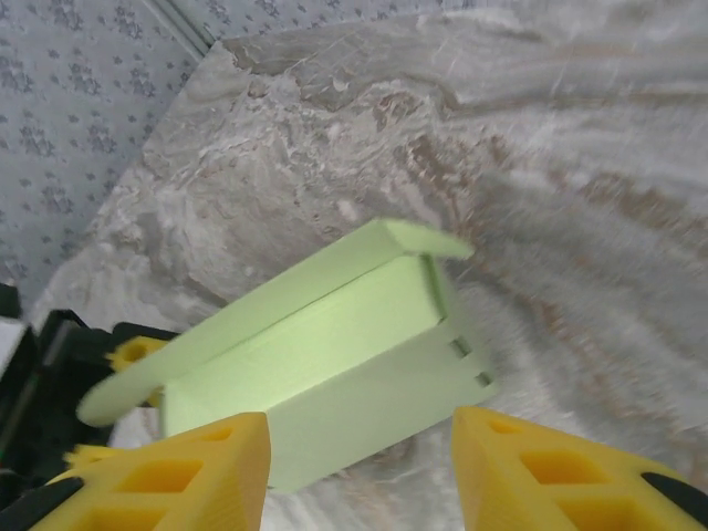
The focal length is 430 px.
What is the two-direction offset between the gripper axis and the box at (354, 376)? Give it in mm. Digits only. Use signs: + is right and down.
[-1, 47]
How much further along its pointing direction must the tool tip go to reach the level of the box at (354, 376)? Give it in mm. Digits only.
75
